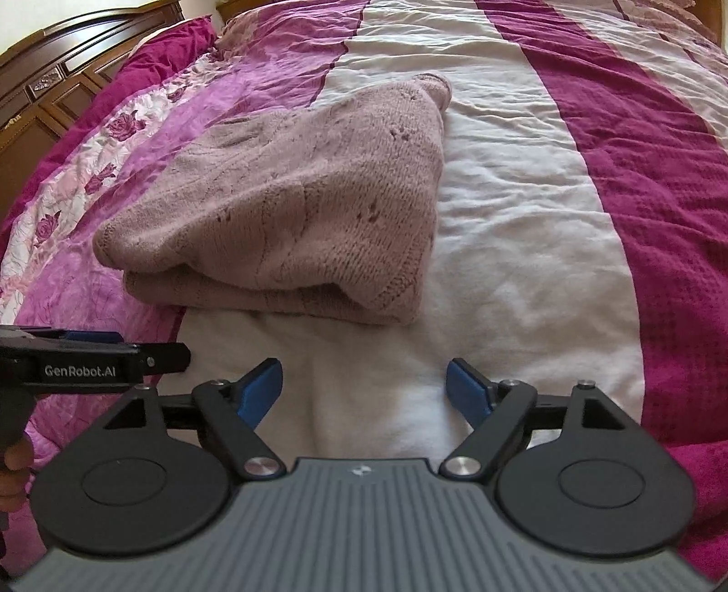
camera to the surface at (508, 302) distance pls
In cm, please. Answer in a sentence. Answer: The camera sees the surface at (508, 302) at a depth of 15.5 cm.
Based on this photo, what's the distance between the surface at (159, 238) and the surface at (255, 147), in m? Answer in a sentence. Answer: From the surface at (159, 238) to the surface at (255, 147) it is 0.122 m.
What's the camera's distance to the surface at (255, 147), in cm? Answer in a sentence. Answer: The surface at (255, 147) is at a depth of 25.6 cm.
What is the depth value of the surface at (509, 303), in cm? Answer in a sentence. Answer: The surface at (509, 303) has a depth from the camera of 15.4 cm.
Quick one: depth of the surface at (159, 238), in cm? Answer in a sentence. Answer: Along the camera's viewing axis, the surface at (159, 238) is 17.6 cm out.
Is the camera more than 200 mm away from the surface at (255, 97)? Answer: yes
